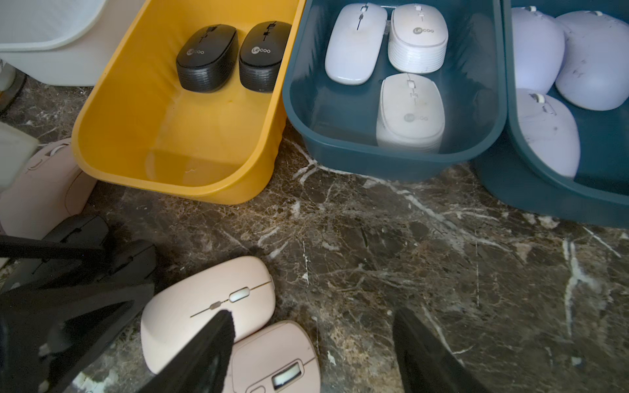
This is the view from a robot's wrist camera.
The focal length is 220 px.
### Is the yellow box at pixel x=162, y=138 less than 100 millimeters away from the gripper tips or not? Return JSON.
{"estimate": false}

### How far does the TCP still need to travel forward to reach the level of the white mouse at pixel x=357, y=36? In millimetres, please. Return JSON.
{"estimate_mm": 222}

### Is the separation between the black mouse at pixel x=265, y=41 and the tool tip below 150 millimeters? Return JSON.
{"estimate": false}

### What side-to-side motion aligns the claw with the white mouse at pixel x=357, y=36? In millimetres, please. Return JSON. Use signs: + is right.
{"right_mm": 45}

